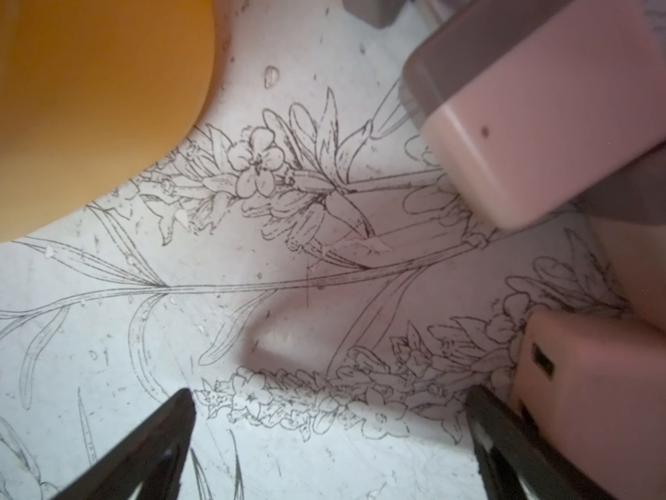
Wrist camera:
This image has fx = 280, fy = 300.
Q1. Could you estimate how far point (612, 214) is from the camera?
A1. 2.7 inches, roughly.

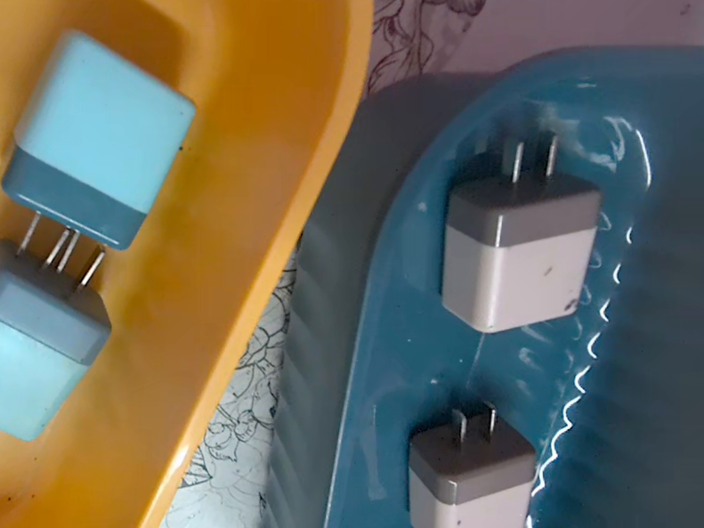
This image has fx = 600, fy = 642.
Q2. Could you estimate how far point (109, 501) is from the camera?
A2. 6.5 inches, roughly.

